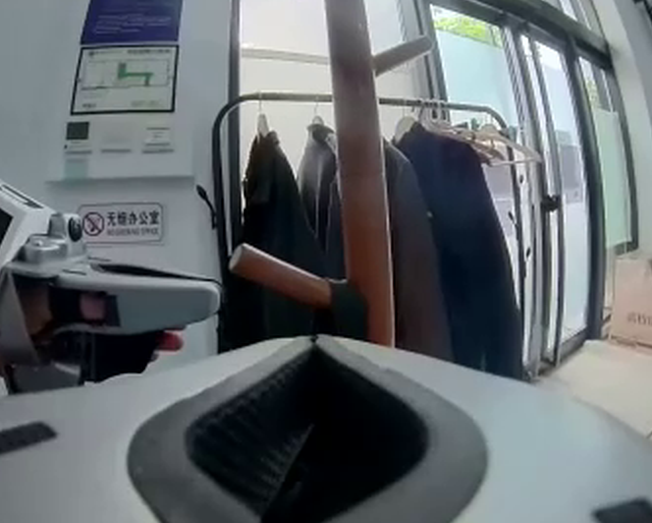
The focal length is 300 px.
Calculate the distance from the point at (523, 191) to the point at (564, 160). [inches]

44.2

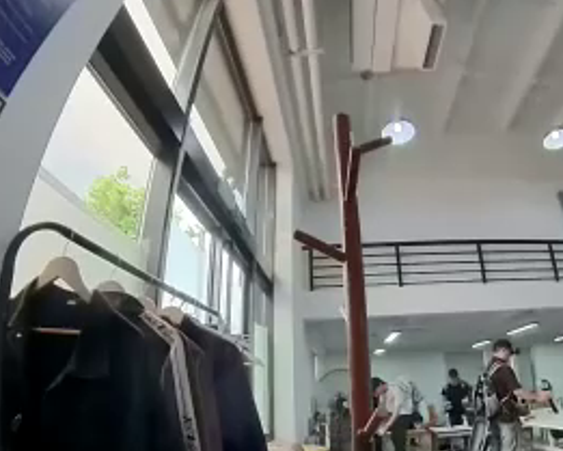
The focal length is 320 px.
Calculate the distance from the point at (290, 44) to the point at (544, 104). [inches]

185.9

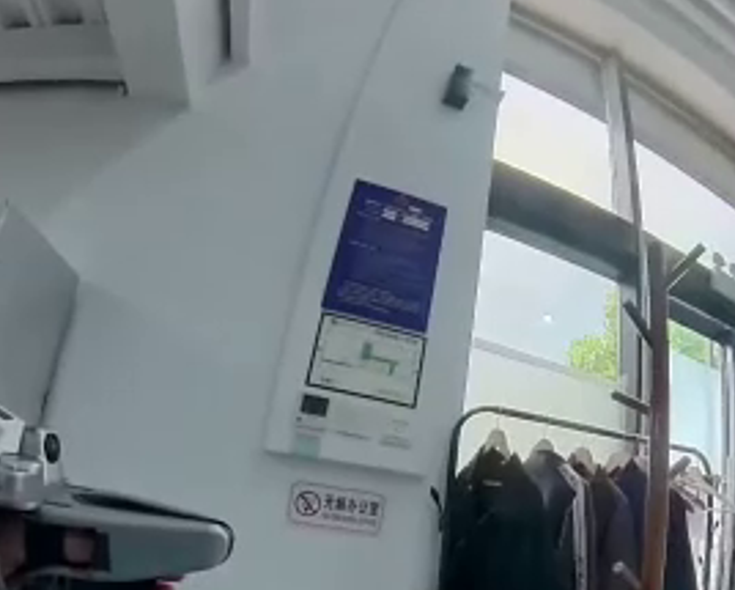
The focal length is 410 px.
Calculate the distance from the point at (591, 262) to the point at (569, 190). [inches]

14.1

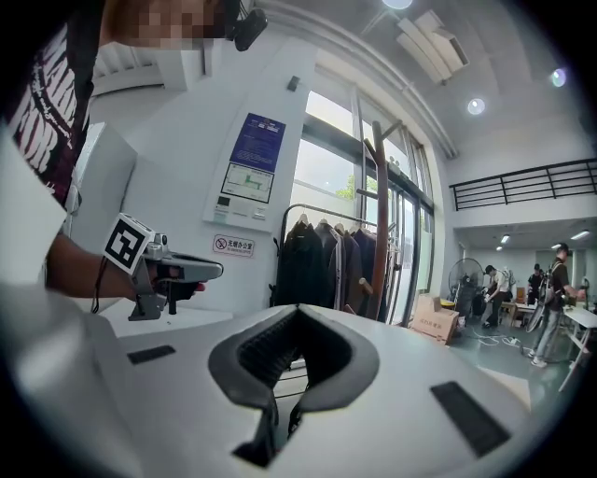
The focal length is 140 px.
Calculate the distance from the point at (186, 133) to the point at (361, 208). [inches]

69.6

